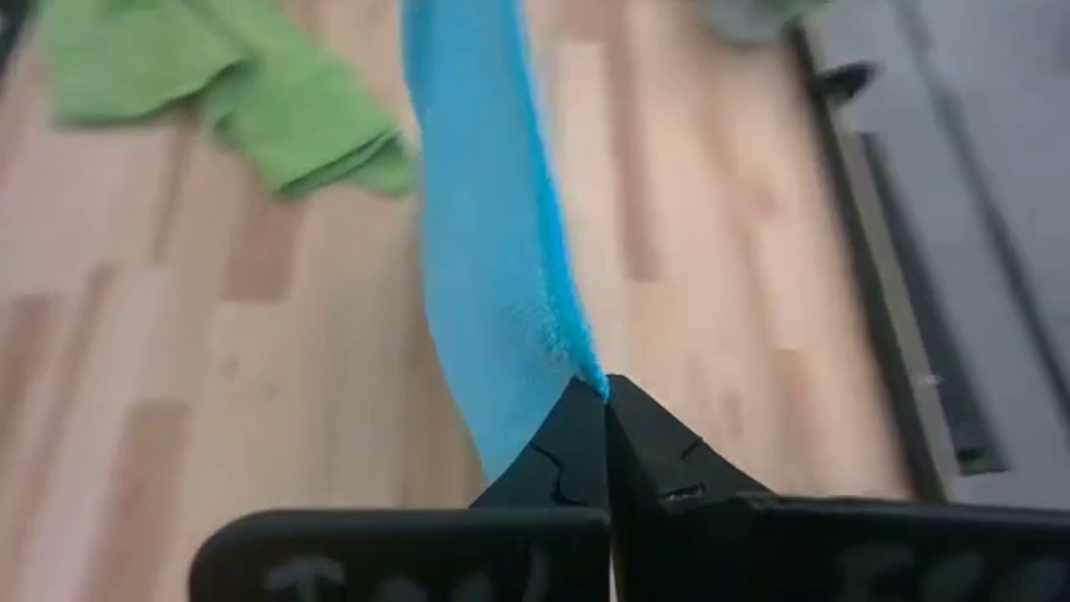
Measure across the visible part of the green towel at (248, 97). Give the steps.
Physical size ≈ 24.2 cm
Opposite edges: (56, 97), (371, 97)
Apparent size = 371 − 56 = 315 px
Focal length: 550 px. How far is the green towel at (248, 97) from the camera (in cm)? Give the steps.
Distance = focal length × physical size / apparent size = 550 × 24.2 / 315 = 42.3 cm
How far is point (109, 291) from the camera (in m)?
0.38
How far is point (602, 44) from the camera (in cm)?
55.7
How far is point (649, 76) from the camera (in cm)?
55.4
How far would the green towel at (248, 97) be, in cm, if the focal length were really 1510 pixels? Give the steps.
Distance = focal length × physical size / apparent size = 1510 × 24.2 / 315 = 116.0 cm
